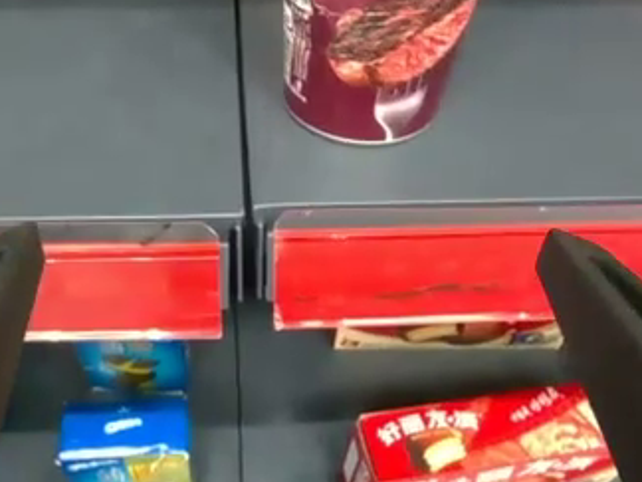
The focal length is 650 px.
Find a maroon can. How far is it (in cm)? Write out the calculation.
Pixel: (383, 20)
Endpoints: (282, 27), (466, 27)
Span in the image = 466 - 282 = 184 px
Physical span ≈ 6.5 cm
Distance from the camera = focal length * physical span / span in the image = 650 * 6.5 / 184 = 23.0 cm
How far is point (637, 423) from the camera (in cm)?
9.2
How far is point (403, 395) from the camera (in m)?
0.603
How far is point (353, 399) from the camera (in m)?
0.601
